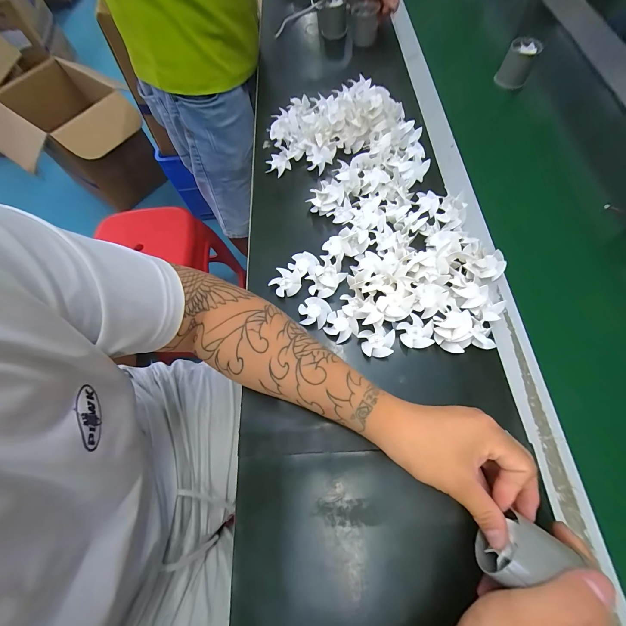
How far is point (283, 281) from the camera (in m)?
0.376
